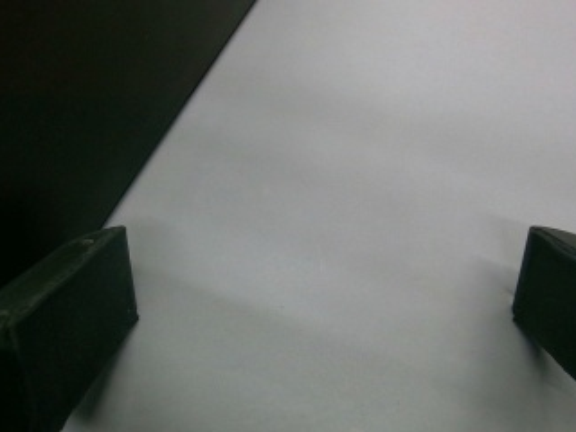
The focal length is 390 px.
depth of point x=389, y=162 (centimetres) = 13.0
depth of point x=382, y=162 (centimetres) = 13.0
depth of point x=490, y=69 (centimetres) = 14.7
